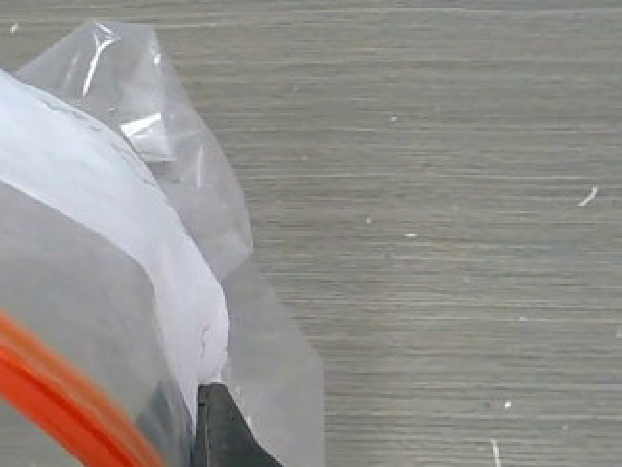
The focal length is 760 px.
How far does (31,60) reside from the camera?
1.343 ft

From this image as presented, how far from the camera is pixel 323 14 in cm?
42.7

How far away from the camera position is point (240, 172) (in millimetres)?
389

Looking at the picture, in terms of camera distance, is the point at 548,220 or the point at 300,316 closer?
the point at 300,316

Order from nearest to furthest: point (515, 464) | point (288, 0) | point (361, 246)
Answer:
point (515, 464) → point (361, 246) → point (288, 0)

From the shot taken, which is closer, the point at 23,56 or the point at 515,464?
the point at 515,464

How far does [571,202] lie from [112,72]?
0.799ft

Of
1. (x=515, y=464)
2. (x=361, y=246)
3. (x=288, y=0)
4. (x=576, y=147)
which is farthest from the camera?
(x=288, y=0)

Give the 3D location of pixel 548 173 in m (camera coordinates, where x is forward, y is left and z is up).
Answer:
(0.396, -0.115, 0.028)

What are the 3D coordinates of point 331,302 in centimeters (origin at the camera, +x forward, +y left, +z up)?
(36.5, -0.9, -3.4)

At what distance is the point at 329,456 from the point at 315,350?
4.9 centimetres

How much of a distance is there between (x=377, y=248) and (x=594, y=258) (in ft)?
0.33

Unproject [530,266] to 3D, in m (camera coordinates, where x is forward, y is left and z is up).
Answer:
(0.377, -0.103, -0.017)

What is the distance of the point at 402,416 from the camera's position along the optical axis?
1.137ft

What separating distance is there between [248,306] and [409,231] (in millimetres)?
87

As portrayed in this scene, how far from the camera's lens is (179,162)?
38.3 centimetres

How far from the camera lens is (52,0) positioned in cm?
42.5

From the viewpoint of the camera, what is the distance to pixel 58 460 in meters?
0.33

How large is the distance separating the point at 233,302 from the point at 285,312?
25 mm

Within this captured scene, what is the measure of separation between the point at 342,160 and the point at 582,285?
0.13 m

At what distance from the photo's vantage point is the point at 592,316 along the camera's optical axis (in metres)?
0.37

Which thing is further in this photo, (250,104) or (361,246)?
(250,104)

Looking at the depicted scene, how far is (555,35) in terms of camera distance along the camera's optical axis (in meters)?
0.43
